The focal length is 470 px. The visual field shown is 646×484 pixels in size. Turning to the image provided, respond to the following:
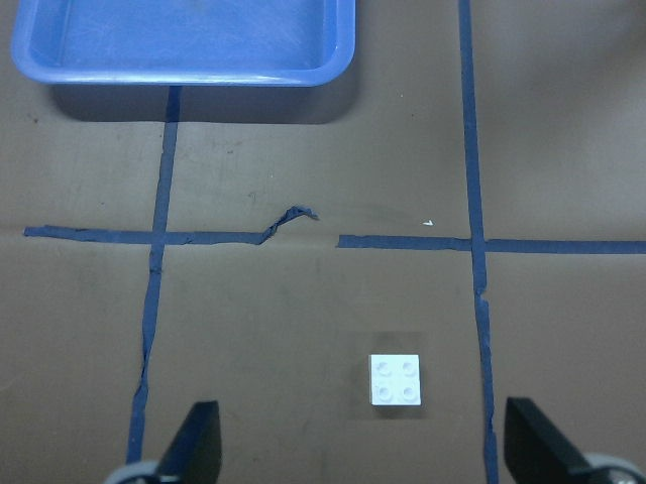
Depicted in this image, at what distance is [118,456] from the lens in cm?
31.6

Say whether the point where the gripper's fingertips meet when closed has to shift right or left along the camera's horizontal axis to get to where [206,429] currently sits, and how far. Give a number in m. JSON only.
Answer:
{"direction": "left", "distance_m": 0.045}

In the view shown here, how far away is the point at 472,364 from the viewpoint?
1.087ft

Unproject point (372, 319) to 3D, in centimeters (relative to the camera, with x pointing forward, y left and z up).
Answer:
(33.9, -3.4, -5.6)

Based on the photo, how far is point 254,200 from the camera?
0.360m

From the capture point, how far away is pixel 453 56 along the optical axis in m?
0.391

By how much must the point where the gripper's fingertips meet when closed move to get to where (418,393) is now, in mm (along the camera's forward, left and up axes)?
(147, -49, -42)

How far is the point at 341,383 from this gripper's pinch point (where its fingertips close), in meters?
0.173

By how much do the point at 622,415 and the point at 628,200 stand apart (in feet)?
0.526

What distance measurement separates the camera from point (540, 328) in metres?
0.337

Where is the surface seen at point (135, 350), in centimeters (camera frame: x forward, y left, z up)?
(33.3, 13.4, -7.7)

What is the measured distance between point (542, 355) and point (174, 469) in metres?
0.294

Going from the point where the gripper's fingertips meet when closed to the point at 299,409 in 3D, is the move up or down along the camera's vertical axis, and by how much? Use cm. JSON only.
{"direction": "down", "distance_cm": 5.8}

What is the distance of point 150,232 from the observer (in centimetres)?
35.4

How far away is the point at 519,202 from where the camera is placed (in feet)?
1.183

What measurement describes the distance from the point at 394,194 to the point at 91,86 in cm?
26.1

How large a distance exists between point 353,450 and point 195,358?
0.126 m

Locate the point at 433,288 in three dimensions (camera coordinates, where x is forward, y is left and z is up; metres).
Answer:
(0.344, -0.079, -0.034)

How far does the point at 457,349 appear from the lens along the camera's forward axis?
33.4 centimetres

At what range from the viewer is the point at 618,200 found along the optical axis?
0.361 metres

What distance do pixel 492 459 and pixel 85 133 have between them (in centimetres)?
38.7

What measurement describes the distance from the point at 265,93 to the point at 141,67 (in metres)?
0.106

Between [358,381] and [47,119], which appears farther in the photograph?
[47,119]

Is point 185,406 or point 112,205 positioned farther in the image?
point 112,205

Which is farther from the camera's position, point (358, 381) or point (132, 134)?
point (132, 134)
